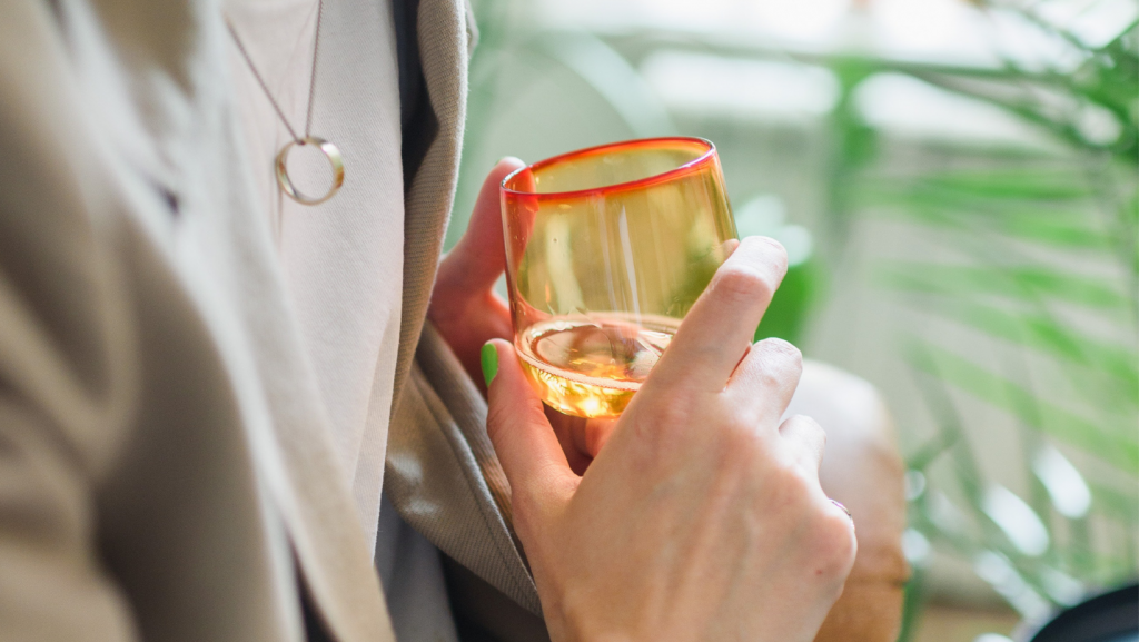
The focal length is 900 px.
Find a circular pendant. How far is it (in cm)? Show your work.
Location: (332, 161)
Endpoints: (278, 184), (343, 157)
Span in pixels = √((343 - 278)² + (184 - 157)²) = 70 px
Physical span ≈ 2.2 cm
Distance = focal length · physical span / span in pixels = 900 · 2.2 / 70 = 28.3 cm
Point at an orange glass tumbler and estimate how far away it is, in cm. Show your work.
Location: (608, 264)
Endpoints: (547, 403), (665, 138)
Span in pixels = √((665 - 547)² + (403 - 138)²) = 290 px
Physical span ≈ 10.5 cm
Distance = focal length · physical span / span in pixels = 900 · 10.5 / 290 = 32.6 cm
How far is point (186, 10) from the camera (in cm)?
21.5
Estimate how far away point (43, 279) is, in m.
0.18
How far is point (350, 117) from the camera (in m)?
0.31
